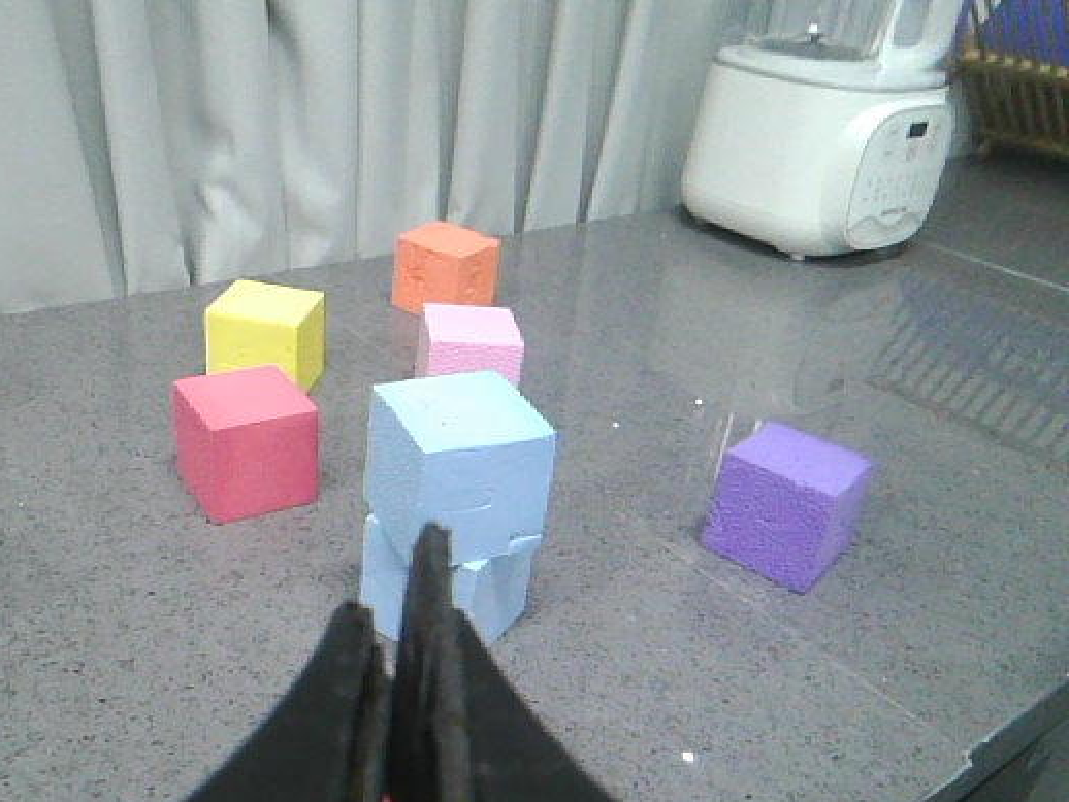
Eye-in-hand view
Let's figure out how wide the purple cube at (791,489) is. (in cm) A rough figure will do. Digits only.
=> 8
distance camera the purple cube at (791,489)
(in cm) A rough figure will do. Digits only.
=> 51
